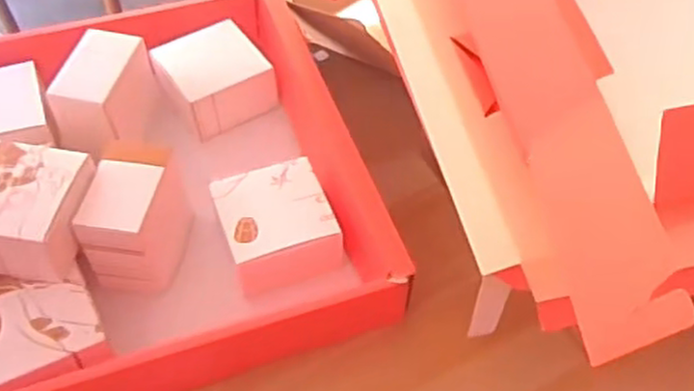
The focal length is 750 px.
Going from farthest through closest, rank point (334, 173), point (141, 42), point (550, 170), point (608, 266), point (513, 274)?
1. point (141, 42)
2. point (334, 173)
3. point (513, 274)
4. point (550, 170)
5. point (608, 266)

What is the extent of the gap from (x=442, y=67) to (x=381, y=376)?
0.810 ft

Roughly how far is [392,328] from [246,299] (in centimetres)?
12.3

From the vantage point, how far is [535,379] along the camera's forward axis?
0.553 metres

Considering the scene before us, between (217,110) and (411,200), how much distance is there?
199mm

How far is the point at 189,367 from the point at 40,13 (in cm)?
142.4

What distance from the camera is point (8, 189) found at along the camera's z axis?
0.558 meters

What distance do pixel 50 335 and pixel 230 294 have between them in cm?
14.6

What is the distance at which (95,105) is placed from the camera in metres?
0.646

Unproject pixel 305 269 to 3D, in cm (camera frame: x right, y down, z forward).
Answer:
(-3.3, 6.1, 61.3)

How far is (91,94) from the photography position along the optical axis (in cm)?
65.4

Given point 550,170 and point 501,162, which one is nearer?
point 550,170

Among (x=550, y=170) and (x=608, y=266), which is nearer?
(x=608, y=266)

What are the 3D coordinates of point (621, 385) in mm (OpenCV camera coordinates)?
(203, 141, 537)

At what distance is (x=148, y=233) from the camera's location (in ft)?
1.896

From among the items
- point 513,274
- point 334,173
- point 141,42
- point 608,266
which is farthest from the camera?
point 141,42

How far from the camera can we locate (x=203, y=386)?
0.571m

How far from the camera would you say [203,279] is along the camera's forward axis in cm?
64.0

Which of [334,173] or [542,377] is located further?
[334,173]

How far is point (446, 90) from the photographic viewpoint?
0.582m

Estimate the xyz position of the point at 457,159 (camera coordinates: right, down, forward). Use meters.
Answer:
(0.081, -0.026, 0.546)

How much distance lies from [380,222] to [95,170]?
22.3 centimetres

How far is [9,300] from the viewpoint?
0.557m
